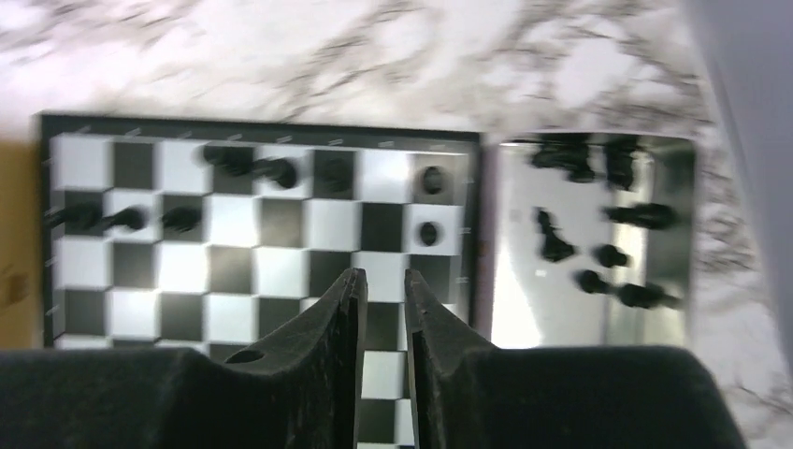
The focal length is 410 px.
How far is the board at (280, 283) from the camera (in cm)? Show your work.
True size ≈ 27.5 cm
Edges: (44, 273), (471, 292)
Apparent size = √((471 − 44)² + (292 − 273)²) = 427 px
Depth = focal length × true size / apparent size = 410 × 27.5 / 427 = 26.4 cm
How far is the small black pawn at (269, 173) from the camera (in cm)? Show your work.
True size ≈ 2.7 cm
Edges: (253, 173), (296, 173)
Apparent size = 296 − 253 = 43 px
Depth = focal length × true size / apparent size = 410 × 2.7 / 43 = 25.7 cm
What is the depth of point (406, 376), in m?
0.265
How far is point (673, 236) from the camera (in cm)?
24.8
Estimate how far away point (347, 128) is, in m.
0.253
